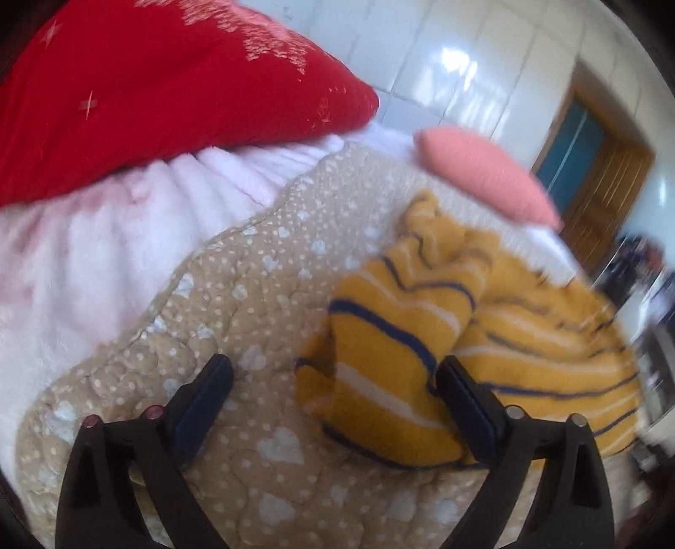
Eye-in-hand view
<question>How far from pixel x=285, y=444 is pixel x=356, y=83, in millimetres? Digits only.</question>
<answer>656</answer>
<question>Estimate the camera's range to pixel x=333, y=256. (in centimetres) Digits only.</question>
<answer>19.4</answer>
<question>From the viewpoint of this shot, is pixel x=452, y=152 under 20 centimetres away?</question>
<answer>No.</answer>
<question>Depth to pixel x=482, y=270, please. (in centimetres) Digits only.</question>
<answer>13.3</answer>
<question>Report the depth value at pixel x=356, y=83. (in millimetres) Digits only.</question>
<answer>474</answer>
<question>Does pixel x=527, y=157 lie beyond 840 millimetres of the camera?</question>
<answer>Yes.</answer>
